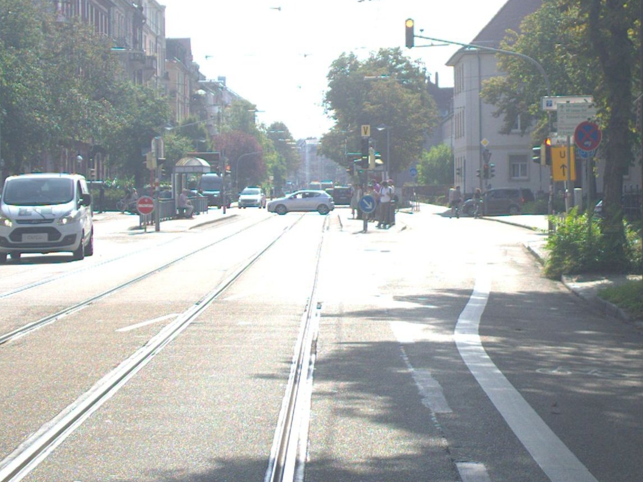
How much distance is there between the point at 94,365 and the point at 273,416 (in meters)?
3.86

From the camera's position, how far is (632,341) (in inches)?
814

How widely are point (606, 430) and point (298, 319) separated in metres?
10.1

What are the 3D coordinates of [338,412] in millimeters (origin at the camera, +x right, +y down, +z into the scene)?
(114, 1159, 13182)

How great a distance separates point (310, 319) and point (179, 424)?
388 inches

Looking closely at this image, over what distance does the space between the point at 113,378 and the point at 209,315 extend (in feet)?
25.4

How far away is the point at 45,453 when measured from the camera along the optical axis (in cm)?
1119

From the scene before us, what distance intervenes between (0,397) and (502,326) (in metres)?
8.94

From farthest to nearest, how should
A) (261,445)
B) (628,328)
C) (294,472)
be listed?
(628,328), (261,445), (294,472)

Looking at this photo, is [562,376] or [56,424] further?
[562,376]

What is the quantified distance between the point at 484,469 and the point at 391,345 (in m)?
8.26

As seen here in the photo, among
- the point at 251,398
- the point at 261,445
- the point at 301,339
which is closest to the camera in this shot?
the point at 261,445

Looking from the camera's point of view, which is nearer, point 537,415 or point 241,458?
point 241,458

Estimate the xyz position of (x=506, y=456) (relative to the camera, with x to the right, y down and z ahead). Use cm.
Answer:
(106, 123, 1115)

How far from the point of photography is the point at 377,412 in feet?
43.0

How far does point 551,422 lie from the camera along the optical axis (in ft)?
41.8

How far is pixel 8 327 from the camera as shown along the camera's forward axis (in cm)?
2159

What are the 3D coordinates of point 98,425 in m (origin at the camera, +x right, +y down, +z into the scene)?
(-1.44, 1.18, 12.52)

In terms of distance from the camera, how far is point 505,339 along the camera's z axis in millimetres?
19883

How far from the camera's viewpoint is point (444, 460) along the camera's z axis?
10869 millimetres

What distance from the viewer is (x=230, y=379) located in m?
15.4

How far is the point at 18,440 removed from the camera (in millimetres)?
11729

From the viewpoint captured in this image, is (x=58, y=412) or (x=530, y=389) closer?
(x=58, y=412)
